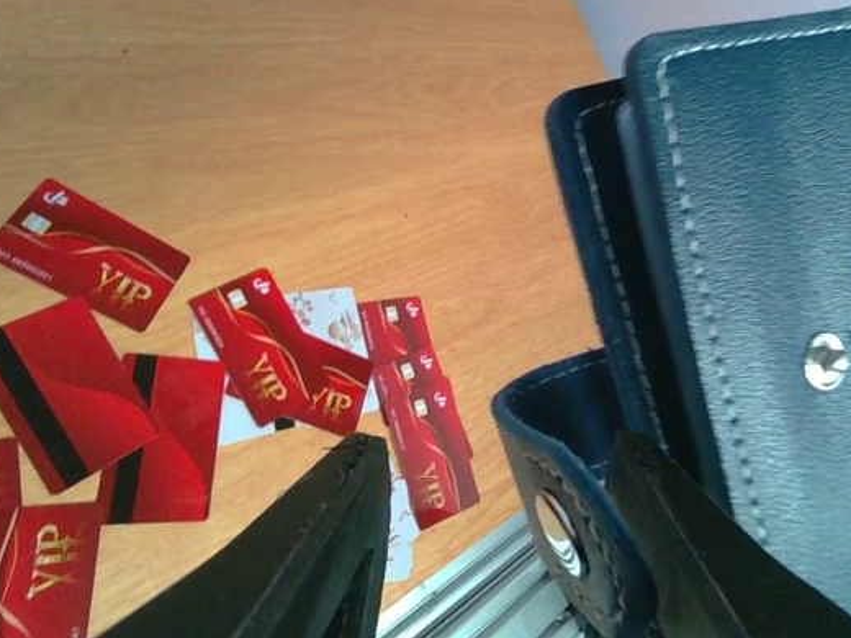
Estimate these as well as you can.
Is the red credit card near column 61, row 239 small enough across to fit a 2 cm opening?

no

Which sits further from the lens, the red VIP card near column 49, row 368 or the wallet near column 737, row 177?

red VIP card

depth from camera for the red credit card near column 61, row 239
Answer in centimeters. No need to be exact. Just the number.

34

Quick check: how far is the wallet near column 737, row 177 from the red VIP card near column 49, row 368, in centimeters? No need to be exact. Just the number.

35

